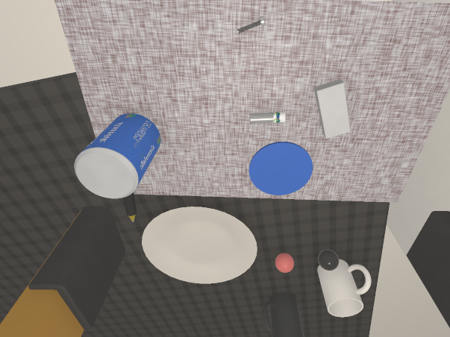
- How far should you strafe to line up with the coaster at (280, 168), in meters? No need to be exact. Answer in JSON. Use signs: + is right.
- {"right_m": 0.05}
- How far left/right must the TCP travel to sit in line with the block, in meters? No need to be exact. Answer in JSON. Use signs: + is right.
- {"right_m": 0.11}
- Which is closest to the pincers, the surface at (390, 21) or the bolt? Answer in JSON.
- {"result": "bolt"}
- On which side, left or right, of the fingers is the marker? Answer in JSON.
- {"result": "left"}
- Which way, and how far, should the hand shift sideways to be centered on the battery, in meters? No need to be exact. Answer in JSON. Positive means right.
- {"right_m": 0.03}
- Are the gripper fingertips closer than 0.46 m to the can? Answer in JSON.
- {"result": true}
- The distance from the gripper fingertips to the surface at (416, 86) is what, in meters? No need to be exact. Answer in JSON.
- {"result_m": 0.37}
